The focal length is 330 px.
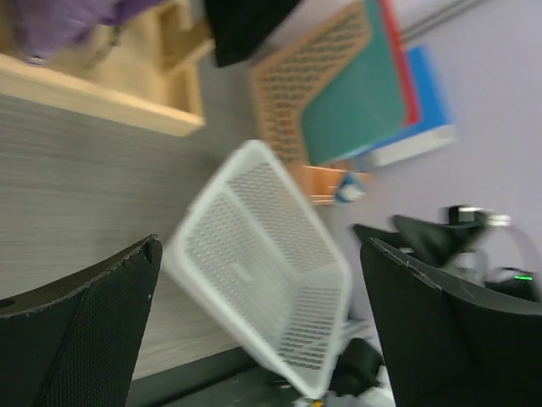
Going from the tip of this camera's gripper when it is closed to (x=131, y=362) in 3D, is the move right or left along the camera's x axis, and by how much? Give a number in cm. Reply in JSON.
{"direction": "left", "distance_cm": 4.6}

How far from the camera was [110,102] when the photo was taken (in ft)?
1.35

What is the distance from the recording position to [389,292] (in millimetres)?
118

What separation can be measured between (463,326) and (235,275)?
49.8cm

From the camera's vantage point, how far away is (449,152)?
2.648 feet

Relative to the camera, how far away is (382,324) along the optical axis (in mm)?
125

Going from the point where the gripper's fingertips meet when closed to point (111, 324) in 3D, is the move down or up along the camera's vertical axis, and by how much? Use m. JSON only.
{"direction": "down", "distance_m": 0.018}

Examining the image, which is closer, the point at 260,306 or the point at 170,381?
the point at 170,381

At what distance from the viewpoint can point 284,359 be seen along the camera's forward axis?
1.829 feet

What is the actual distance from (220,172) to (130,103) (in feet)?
0.47

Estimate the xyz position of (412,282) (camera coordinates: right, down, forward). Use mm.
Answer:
(43, 23, 100)

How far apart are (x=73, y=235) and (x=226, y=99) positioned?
394 millimetres

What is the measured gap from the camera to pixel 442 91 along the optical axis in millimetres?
825

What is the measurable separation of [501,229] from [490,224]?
1.426 feet

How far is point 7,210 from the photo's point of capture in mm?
337

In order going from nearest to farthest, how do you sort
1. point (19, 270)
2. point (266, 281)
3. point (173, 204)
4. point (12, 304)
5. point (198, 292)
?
point (12, 304) < point (19, 270) < point (198, 292) < point (173, 204) < point (266, 281)

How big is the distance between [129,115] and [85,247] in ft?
0.60

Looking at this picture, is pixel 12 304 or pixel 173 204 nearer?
pixel 12 304

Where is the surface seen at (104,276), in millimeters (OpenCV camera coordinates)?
(-49, 21, 97)

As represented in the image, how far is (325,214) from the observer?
874 mm

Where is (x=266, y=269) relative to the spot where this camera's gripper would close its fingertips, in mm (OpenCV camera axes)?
(-7, 100, 468)

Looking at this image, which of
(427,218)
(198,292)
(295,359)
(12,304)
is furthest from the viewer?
(427,218)

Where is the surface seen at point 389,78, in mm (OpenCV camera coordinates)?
(198, -214, 558)

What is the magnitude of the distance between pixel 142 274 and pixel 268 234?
510mm

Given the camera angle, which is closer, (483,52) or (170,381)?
(170,381)

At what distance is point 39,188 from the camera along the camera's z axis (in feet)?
1.20

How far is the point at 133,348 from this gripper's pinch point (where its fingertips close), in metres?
0.07
